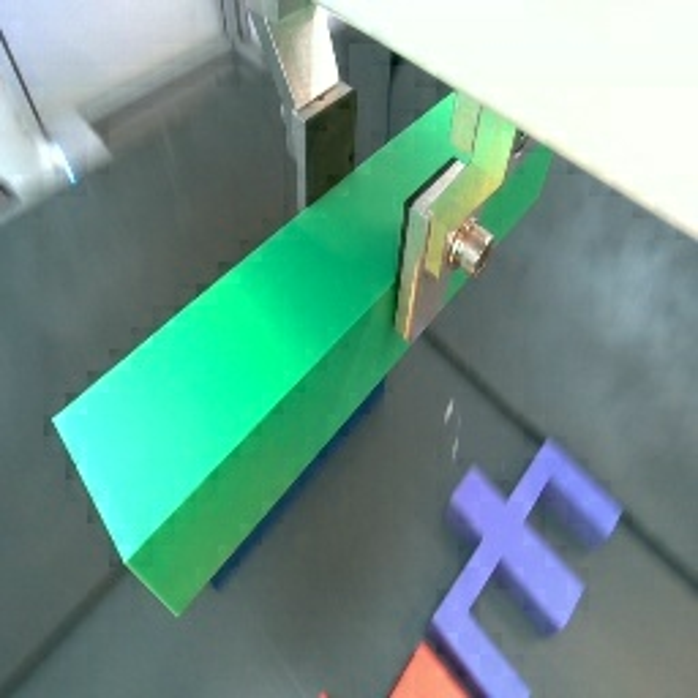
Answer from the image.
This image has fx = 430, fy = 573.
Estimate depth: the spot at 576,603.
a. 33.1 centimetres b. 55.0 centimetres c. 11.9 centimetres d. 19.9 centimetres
a
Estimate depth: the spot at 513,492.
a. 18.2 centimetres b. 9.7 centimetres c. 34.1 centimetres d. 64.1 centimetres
c
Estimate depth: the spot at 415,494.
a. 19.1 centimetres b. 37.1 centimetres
b
